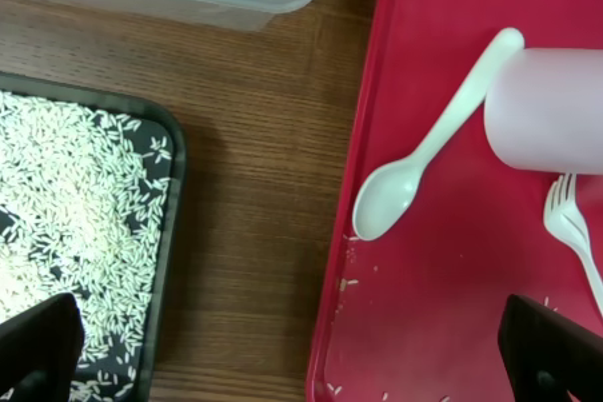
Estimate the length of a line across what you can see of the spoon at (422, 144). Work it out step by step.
Physical span ≈ 15.9 cm
Opposite edges: (355, 235), (510, 28)
Apparent span = sqrt((510 - 355)^2 + (235 - 28)^2) = 259 px
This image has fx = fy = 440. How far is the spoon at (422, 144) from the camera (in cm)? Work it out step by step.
Distance = focal length * physical span / apparent span = 440 * 15.9 / 259 = 27.0 cm
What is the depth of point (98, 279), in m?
0.238
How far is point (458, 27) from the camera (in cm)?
26.6
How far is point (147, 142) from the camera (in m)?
0.237
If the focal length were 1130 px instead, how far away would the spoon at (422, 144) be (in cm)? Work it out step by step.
Distance = focal length * physical span / apparent span = 1130 * 15.9 / 259 = 69.4 cm
